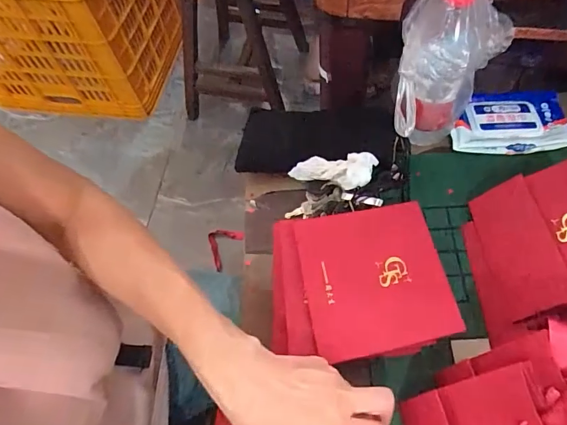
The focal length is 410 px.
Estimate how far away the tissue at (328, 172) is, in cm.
48.7
